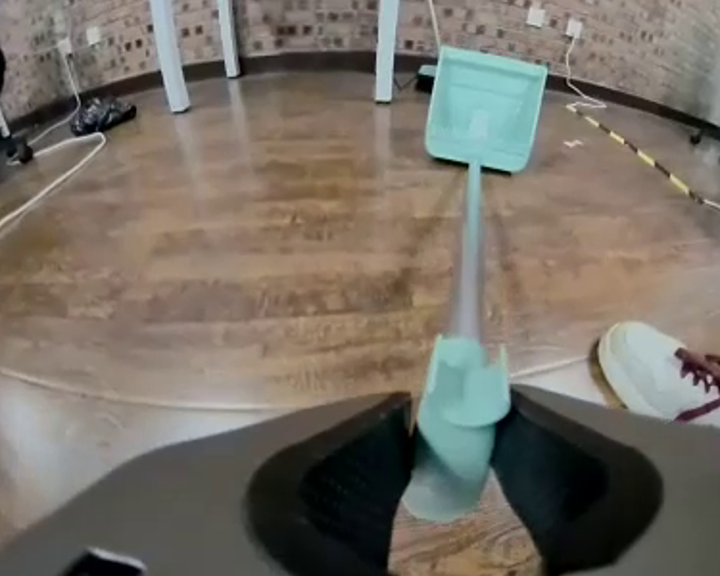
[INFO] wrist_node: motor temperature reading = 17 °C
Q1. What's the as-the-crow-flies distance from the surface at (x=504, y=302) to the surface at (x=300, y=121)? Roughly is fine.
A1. Straight line: 28 inches.

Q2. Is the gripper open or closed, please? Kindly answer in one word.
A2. Closed

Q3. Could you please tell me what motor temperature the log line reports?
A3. 17 °C

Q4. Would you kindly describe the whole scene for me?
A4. A gripper with dark pads holds the handle of a mint-green, long-handled dustpan above a shiny brown wood-look floor. Pale furniture legs, white cables and a black plastic bag are near a wall with a brick or mosaic pattern. A white shoe with dark red laces is at the right, and a yellow and black striped strip runs along the floor behind it.

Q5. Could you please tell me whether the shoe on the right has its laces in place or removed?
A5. The shoe's dark red laces are in place.

